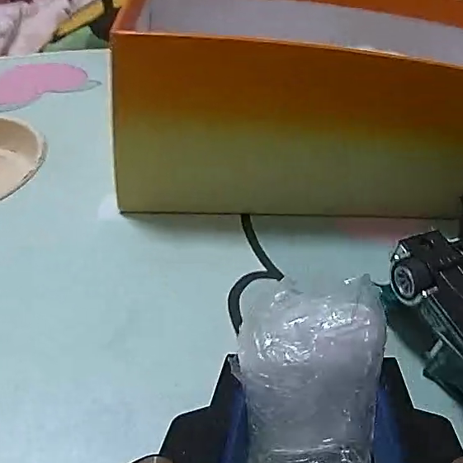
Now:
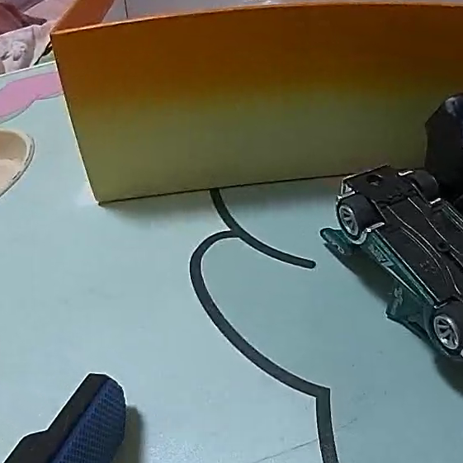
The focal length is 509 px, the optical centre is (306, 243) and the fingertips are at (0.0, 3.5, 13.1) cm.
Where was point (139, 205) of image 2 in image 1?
[164, 221]
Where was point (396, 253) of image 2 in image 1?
[450, 320]
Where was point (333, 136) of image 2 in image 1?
[367, 180]
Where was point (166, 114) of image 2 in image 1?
[214, 138]
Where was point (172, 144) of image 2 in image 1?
[213, 165]
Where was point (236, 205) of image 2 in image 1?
[266, 235]
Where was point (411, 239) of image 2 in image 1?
[461, 307]
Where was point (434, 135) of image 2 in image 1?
out of view
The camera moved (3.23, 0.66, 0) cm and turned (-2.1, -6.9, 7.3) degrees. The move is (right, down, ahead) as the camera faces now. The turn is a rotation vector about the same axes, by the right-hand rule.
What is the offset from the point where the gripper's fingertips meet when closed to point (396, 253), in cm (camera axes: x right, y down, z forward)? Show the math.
Same point in image 1: (450, 320)
Lens distortion: small
Without the rotation = (450, 320) rotated by (2.1, 6.9, -7.3) degrees = (526, 280)
Disparity in x = 526 - 396 = 130 px
Pixels from centre = 526 - 306 = 220 px
Depth = (focal length * move right - pixels from centre * move ahead) / disparity = (509 * 3.23 - 220 * 0) / 130 = (1644.07 - 0) / 130 = 1644.07 / 130 = 12.6 cm
Right of the camera = (x - centre x) * depth / focal length = (396 - 306) * 12.6 / 509 = 2.2 cm
Down from the camera = (y - centre y) * depth / focal length = (253 - 243) * 12.6 / 509 = 0.2 cm
Offset = (right, down, depth) - fingertips = (2.2, 0.2, 12.6) - (0.0, 3.5, 13.1) = (2.2, -3.3, -0.5) cm
Between the fingers? no
